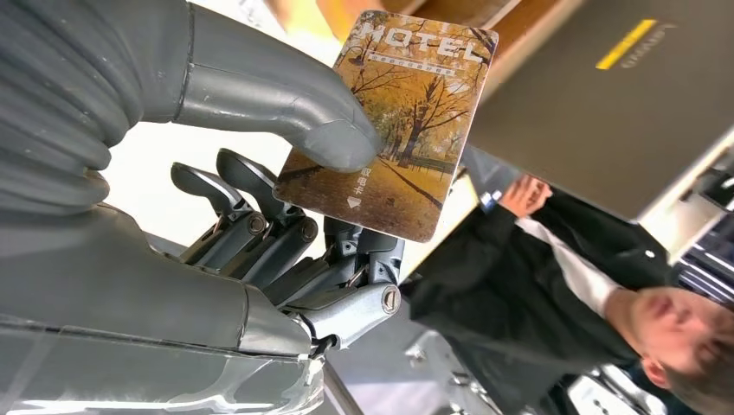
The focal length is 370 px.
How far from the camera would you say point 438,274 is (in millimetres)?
807

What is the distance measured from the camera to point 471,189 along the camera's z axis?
0.632 m

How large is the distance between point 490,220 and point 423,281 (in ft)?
0.641

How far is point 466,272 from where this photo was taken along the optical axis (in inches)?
31.72

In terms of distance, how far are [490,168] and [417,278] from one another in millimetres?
326

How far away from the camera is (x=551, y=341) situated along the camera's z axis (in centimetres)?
74.5

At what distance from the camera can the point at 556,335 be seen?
0.746 m

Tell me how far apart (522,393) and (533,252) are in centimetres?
41.8

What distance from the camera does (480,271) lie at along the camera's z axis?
0.814 meters

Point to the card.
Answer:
(389,121)

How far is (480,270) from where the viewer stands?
813mm

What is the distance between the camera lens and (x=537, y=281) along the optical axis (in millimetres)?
804

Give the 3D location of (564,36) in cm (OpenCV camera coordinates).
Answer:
(24.4, -21.6, 45.4)

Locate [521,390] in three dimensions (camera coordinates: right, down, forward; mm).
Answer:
(410, 470, 976)
